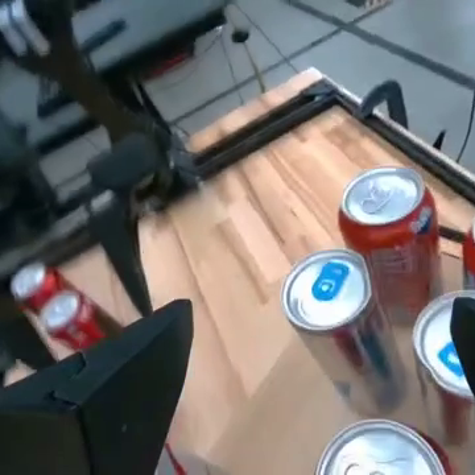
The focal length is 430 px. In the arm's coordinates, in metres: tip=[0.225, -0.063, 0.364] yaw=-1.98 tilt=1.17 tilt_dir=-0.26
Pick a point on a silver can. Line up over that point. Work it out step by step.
Silver can: at (376, 447)
Spot straight below the gripper: (394, 453)
Gap right in the picture ≈ -0.007 m
Gap up in the picture ≈ 0.004 m
Picture right, in the arm's axes = (cos(yaw), sin(yaw)) = (cos(-1.98), sin(-1.98)) = (-0.398, -0.917)
Picture up, in the arm's axes = (-sin(yaw), cos(yaw)) = (0.917, -0.398)
Move = gap right × picture right + gap up × picture up = -0.007 × (-0.398, -0.917) + 0.004 × (0.917, -0.398) = (0.006, 0.005) m
New position = tip + move = (0.225, -0.063) + (0.006, 0.005) = (0.231, -0.058) m
Distance to move = √(0.006² + 0.005²) = 0.008 m
Lined up before the move (within 0.02 m)? 0.008 < 0.02, so yes
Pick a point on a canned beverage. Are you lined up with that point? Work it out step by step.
Canned beverage: at (333, 312)
Spot straight below the gripper: (394, 453)
Gap right in the picture ≈ -0.017 m
Gap up in the picture ≈ 0.067 m
Picture right, in the arm's axes = (cos(yaw), sin(yaw)) = (cos(-1.98), sin(-1.98)) = (-0.398, -0.917)
Picture up, in the arm's axes = (-sin(yaw), cos(yaw)) = (0.917, -0.398)
Move = gap right × picture right + gap up × picture up = -0.017 × (-0.398, -0.917) + 0.067 × (0.917, -0.398) = (0.068, -0.011) m
New position = tip + move = (0.225, -0.063) + (0.068, -0.011) = (0.293, -0.074) m
Distance to move = √(0.068² + (-0.011)²) = 0.069 m
Lined up (within 0.02 m)? 0.069 ≥ 0.02, so no
